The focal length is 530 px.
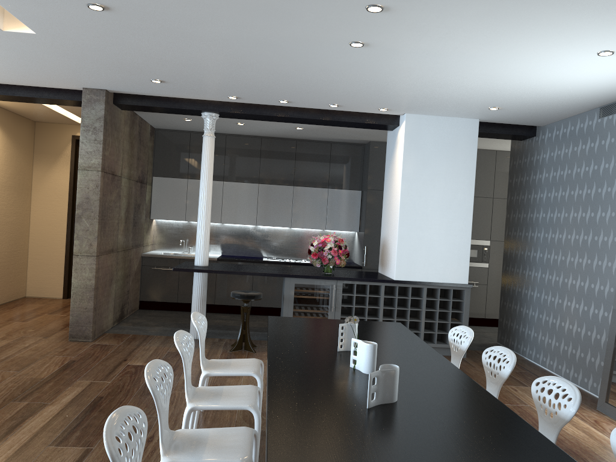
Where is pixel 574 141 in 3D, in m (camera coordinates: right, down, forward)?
(3.04, -1.03, 6.08)

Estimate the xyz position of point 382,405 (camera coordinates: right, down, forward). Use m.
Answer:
(0.36, 0.84, 2.56)

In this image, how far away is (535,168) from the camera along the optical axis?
6.94 m

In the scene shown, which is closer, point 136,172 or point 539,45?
point 539,45

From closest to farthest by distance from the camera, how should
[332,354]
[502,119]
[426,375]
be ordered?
[426,375], [332,354], [502,119]

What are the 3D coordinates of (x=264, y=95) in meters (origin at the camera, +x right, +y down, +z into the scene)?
(-0.49, -1.55, 6.11)

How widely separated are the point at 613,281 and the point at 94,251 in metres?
5.64

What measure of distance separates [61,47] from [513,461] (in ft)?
15.6

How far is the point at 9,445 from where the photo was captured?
350 cm

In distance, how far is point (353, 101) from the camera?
6130 mm

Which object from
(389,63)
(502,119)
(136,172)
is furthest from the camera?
(136,172)

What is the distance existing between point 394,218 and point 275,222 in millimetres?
2893

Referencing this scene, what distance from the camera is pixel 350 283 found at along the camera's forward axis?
6.61 meters

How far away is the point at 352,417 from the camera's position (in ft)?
7.78

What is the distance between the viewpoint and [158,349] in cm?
618

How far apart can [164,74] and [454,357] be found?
388 centimetres

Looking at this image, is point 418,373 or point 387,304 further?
point 387,304

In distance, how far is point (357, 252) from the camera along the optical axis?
9.38 m

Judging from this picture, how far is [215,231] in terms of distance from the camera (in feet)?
31.0

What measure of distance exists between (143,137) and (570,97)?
5916 millimetres

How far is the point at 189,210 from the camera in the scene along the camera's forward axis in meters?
9.04

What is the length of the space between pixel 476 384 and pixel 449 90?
10.8ft
